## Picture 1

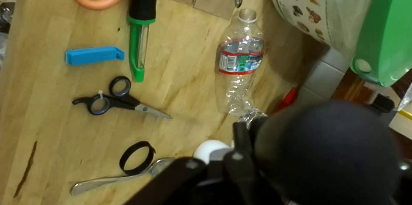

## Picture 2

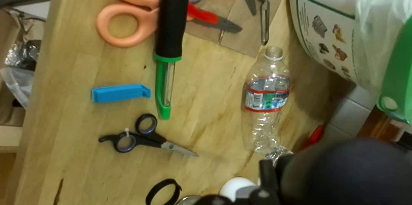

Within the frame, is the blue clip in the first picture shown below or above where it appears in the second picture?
above
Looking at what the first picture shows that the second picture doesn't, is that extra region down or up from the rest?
down
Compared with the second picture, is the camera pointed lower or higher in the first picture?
lower
